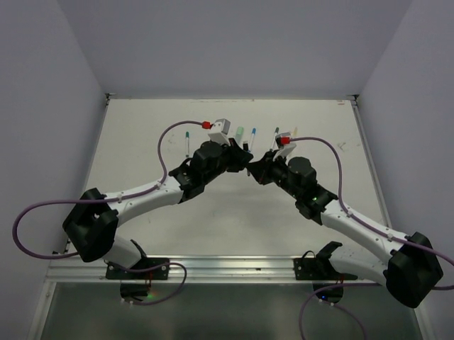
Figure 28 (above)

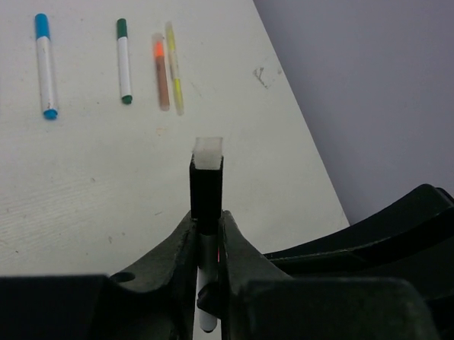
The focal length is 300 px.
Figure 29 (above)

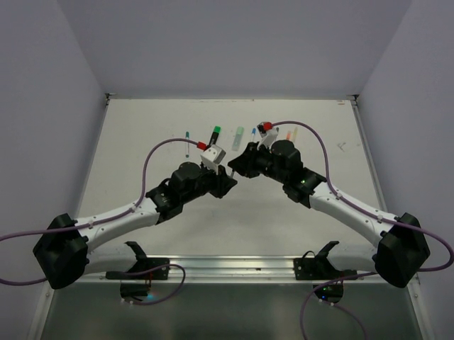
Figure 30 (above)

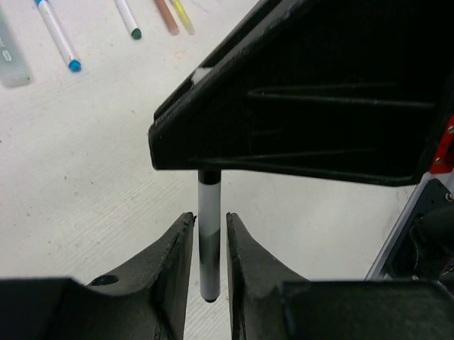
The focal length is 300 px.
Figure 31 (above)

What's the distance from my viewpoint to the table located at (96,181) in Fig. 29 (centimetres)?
Around 31.8 centimeters.
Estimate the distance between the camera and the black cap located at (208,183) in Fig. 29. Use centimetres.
About 10.9 centimeters from the camera.
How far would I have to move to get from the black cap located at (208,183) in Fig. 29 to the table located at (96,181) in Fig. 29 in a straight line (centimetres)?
The distance is about 24.7 centimeters.
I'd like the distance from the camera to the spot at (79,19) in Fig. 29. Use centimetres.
35.9 centimeters, roughly.
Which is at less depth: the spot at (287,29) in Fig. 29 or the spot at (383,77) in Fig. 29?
Pretty sure it's the spot at (383,77) in Fig. 29.
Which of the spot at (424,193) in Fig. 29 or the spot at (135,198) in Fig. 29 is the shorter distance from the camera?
The spot at (424,193) in Fig. 29 is closer to the camera.
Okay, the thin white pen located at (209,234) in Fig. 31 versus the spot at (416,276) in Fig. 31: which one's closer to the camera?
The closer one is the thin white pen located at (209,234) in Fig. 31.
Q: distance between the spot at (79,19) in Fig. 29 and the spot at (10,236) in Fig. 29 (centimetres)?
Estimated: 26.2 centimeters.
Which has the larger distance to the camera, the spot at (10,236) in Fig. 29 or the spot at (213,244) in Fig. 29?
It's the spot at (10,236) in Fig. 29.
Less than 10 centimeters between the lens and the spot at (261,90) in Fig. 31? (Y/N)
Y
